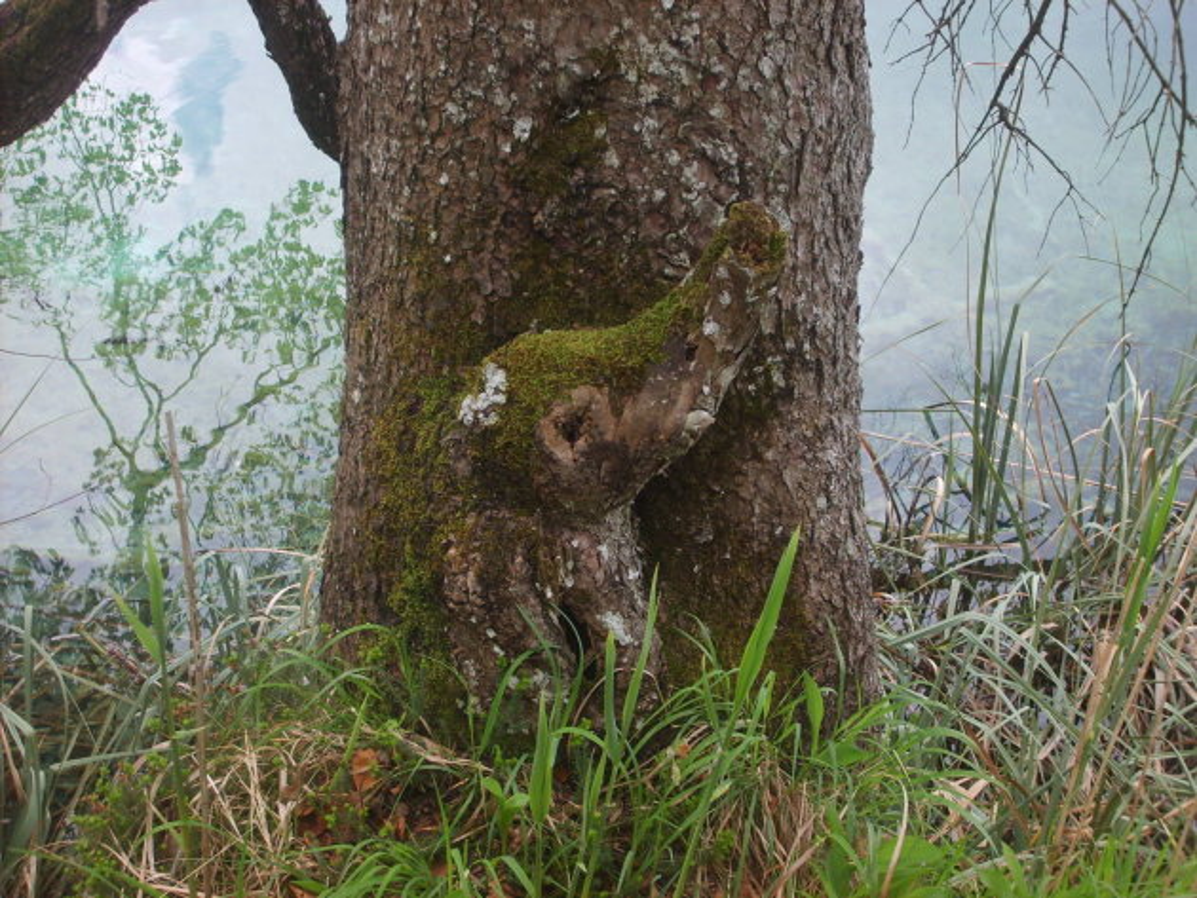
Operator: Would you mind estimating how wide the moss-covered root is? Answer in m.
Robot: 0.15 metres
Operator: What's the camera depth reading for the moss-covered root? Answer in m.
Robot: 1.63 metres
